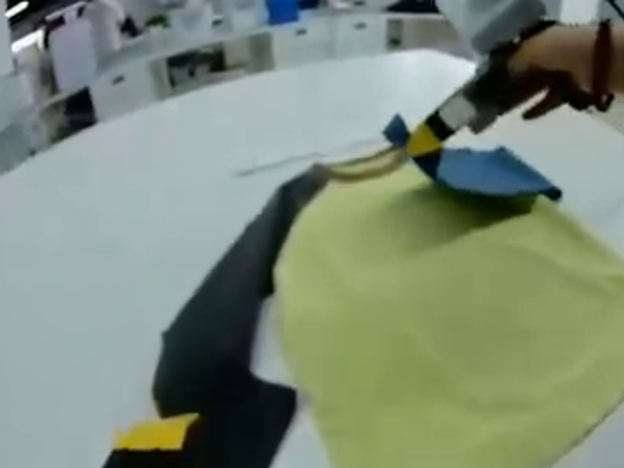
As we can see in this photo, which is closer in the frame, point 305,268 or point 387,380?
point 387,380

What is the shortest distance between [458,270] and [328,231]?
13.9 cm

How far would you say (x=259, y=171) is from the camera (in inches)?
20.84

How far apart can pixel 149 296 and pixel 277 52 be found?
7.030 feet

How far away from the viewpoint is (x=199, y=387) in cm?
25.3

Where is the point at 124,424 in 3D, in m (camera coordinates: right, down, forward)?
(-0.163, 0.143, 0.251)

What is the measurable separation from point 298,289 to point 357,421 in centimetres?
13.3

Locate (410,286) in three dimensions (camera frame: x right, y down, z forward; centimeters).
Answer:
(8.5, 4.6, 31.9)

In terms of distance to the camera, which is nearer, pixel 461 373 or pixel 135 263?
pixel 461 373

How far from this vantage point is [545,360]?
0.236 metres

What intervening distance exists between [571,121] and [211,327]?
0.742 metres

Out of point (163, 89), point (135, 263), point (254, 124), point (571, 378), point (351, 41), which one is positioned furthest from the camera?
point (163, 89)

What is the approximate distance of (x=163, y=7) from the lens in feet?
16.017

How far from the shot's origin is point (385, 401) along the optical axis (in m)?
0.239

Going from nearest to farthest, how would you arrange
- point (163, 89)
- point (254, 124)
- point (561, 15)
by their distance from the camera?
point (254, 124), point (163, 89), point (561, 15)

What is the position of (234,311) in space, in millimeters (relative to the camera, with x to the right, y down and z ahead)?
(-68, 64, 317)

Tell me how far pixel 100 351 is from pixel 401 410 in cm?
28.2

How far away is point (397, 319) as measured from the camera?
293mm

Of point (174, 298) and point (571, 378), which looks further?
point (174, 298)

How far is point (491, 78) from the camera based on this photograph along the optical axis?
0.244 metres

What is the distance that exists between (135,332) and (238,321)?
113 millimetres

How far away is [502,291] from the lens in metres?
0.296

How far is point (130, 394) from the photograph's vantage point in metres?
0.273
